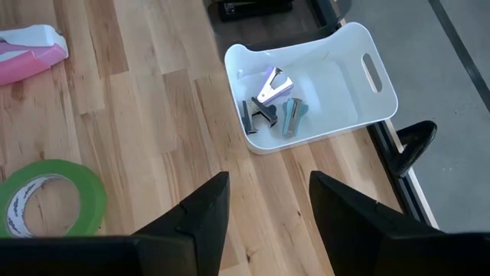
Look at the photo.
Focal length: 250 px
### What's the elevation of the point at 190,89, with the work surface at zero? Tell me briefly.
Its height is 0.0in.

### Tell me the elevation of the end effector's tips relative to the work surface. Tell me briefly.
I'd estimate 9.6in.

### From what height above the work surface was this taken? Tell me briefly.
It's 13.9in up.

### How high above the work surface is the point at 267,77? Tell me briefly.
It's 0.6in up.

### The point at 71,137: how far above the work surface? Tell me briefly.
It's 0.0in up.

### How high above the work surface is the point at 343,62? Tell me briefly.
It's 0.9in up.

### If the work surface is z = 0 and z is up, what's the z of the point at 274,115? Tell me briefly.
It's 1.0in up.

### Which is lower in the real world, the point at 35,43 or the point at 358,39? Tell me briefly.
It's the point at 35,43.

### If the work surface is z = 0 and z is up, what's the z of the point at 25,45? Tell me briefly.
It's 1.4in up.

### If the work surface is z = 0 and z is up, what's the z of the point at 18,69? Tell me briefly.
It's 0.9in up.

